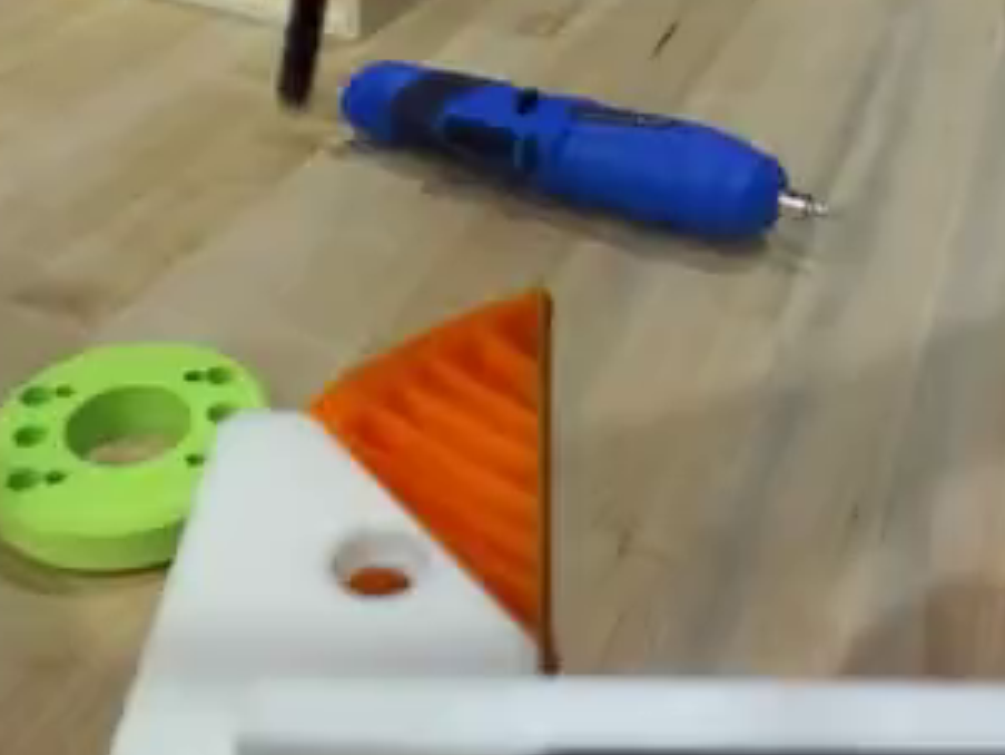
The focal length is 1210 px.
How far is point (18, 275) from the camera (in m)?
0.47
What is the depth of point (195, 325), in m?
0.45
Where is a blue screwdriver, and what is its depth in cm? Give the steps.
Location: (652, 168)
Edge pixels: (344, 89), (826, 213)
Size in the image = sqrt((826 - 344)^2 + (213 - 89)^2) = 498 px
True size: about 22.5 cm
Distance = focal length * true size / size in the image = 1210 * 22.5 / 498 = 54.7 cm
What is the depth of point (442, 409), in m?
0.16
